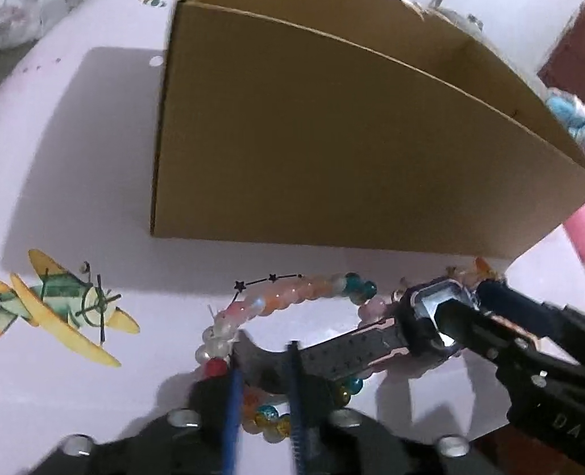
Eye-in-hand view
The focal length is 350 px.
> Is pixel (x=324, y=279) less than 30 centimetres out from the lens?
Yep
